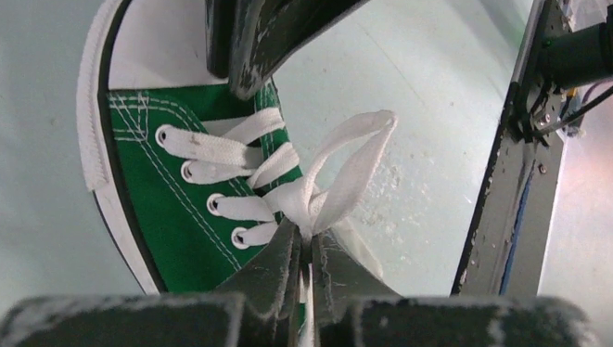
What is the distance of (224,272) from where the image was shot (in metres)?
0.171

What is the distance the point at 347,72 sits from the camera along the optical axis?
0.280 metres

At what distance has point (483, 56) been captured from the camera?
1.306ft

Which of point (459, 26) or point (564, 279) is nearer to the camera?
point (459, 26)

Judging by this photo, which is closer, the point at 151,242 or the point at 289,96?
the point at 151,242

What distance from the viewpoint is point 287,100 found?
9.72 inches

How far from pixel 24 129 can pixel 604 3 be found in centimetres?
81.9

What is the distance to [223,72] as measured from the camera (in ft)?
0.553

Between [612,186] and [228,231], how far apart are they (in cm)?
63.2

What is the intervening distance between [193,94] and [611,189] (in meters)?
0.644

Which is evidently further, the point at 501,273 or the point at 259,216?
the point at 501,273

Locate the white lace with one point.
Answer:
(290, 199)

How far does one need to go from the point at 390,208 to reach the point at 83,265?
0.650 feet

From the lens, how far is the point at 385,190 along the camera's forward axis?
11.40 inches

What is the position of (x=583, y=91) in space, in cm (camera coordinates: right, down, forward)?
(36.2, -10.7, 50.9)

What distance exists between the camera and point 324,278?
86mm

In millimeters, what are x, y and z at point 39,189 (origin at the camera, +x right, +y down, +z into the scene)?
(-110, 7, 165)

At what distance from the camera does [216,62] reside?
6.44 inches
